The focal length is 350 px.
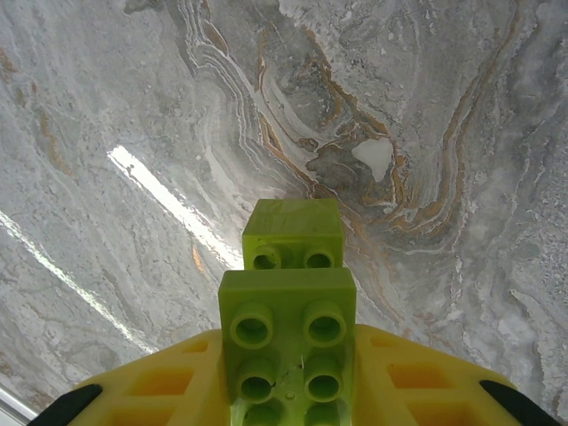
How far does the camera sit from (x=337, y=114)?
0.166m

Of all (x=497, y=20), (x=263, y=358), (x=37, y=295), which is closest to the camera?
(x=263, y=358)

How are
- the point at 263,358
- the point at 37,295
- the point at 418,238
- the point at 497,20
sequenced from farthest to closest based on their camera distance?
the point at 37,295, the point at 418,238, the point at 497,20, the point at 263,358

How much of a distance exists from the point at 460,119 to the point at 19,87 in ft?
0.713

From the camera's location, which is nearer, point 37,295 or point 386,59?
point 386,59

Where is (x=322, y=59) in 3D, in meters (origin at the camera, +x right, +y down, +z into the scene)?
(0.017, -0.071, 0.159)

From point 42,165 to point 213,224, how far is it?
9.8cm

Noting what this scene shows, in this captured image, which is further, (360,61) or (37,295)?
(37,295)

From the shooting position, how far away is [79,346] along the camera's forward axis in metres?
0.226

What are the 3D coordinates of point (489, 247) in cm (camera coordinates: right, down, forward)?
(10.9, 1.8, 18.3)

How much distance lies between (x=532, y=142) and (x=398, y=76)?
0.236 feet

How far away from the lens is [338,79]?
0.529 feet

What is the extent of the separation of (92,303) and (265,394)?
0.177m

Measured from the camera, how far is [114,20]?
0.159 meters

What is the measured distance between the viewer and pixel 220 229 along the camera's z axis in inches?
7.50

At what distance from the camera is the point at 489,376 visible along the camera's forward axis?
0.209ft

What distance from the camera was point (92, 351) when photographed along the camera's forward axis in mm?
226

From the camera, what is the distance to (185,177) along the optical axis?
7.17 inches

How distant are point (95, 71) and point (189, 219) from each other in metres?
0.086

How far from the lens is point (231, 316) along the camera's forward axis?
78 mm

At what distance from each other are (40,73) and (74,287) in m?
0.122

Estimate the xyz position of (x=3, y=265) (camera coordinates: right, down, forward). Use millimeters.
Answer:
(-171, 32, 209)

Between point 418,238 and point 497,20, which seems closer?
point 497,20
